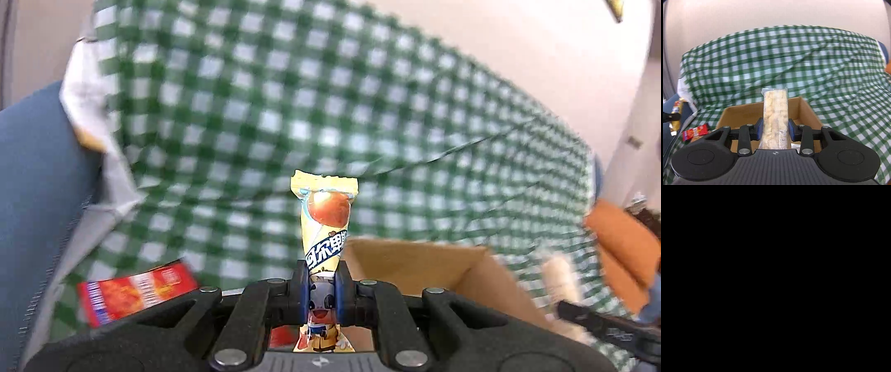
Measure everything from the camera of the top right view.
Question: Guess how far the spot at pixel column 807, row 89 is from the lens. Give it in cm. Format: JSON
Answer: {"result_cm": 56.5}

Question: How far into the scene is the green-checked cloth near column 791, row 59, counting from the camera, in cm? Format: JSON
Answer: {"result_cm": 57.8}

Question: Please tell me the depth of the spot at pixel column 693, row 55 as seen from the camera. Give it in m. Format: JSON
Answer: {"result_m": 0.519}

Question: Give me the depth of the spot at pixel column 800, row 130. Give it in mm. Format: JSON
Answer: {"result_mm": 97}

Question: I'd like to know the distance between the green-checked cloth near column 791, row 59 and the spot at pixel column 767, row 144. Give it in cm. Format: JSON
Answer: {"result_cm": 54.0}

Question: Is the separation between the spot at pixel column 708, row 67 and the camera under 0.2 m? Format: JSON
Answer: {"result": false}

